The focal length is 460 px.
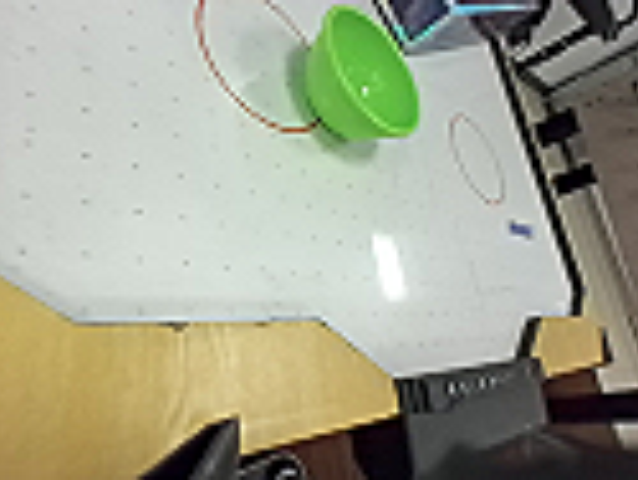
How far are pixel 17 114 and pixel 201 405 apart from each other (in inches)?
6.43

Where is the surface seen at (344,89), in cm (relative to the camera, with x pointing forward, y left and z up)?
(32.1, -1.7, 10.4)

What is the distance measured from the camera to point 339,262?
339 millimetres

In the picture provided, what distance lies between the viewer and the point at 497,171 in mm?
634

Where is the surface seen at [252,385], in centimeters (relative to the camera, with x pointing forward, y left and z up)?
(24.8, 3.6, -7.8)

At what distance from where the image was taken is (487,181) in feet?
1.96

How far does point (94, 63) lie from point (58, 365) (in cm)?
16.2

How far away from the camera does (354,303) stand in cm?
33.7

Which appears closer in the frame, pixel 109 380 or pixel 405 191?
pixel 109 380

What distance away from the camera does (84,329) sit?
7.69 inches

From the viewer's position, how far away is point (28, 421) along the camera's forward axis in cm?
17.2

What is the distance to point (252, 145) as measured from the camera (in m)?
0.31

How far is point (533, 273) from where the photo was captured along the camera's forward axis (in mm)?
611

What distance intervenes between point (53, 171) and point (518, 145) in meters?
0.69

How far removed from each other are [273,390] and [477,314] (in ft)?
0.92

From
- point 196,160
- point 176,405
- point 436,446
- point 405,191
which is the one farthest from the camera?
point 405,191

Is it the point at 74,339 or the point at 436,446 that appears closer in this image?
the point at 74,339

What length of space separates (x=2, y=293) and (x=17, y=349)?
23 mm

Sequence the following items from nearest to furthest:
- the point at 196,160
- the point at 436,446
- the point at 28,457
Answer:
the point at 28,457 → the point at 196,160 → the point at 436,446

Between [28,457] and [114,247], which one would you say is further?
[114,247]

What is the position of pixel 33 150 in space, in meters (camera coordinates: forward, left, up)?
(0.213, 0.134, 0.042)

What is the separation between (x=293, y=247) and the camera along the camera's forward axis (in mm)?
311

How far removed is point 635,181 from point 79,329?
2.00 metres
